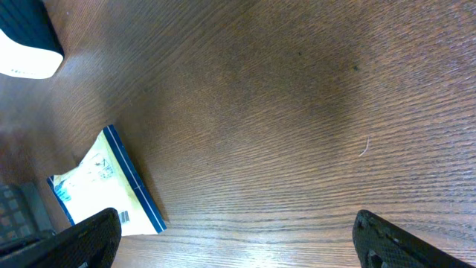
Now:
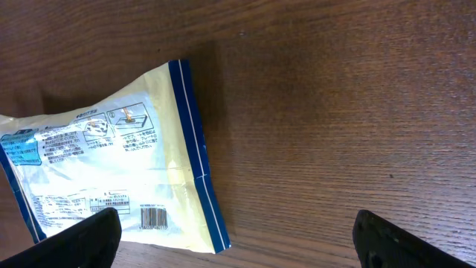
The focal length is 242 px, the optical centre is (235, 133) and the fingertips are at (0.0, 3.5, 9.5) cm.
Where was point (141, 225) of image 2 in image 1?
[122, 221]
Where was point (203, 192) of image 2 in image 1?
[141, 197]
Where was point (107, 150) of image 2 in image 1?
[95, 182]
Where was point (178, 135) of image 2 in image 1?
[118, 166]
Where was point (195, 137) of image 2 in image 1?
[127, 165]
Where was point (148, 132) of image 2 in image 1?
[108, 168]
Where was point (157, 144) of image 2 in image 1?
[112, 173]
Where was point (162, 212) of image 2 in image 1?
[126, 213]
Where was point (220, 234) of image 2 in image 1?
[158, 221]
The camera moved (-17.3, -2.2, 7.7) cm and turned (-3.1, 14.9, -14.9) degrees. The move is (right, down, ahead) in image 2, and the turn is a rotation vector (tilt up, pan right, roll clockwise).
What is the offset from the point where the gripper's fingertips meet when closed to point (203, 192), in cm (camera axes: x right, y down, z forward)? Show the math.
In image 1: (141, 197)
Lens distortion: small
With the camera's turn undone = (141, 197) rotated by (3.1, -14.9, 14.9) degrees = (46, 153)
Shift in x = 46 - 203 = -157 px
Pixels from centre = 46 - 235 = -189 px
Depth = (focal length * move right - pixels from centre * move ahead) / shift = (242 * (-17.3) - (-189) * 7.7) / (-157) = (-4186.6 - (-1455.3)) / (-157) = -2731.3 / (-157) = 17.4 cm
Right of the camera = (x - centre x) * depth / focal length = (203 - 235) * 17.4 / 242 = -2.3 cm
Down from the camera = (y - centre y) * depth / focal length = (192 - 133) * 17.4 / 242 = 4.2 cm
From the fingertips = (right, down, depth) - fingertips = (-2.3, 4.2, 17.4) - (0.0, 3.5, 9.5) = (-2.3, 0.7, 7.9) cm
Is that point where the fingertips would close? no
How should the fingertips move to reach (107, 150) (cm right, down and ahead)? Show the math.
In image 1: (95, 182)
Lens distortion: small
With the camera's turn undone = (95, 182) rotated by (3.1, -14.9, 14.9) degrees = (-13, 123)
Shift in x = -13 - 107 = -120 px
Pixels from centre = -13 - 235 = -248 px
Depth = (focal length * move right - pixels from centre * move ahead) / shift = (242 * (-17.3) - (-248) * 7.7) / (-120) = (-4186.6 - (-1909.6)) / (-120) = -2277 / (-120) = 19.0 cm
Right of the camera ~ -10.2 cm
Down from the camera ~ 1.3 cm
From the fingertips = (right, down, depth) - fingertips = (-10.2, 1.3, 19.0) - (0.0, 3.5, 9.5) = (-10.2, -2.2, 9.5) cm
Is that point where the fingertips would close? no
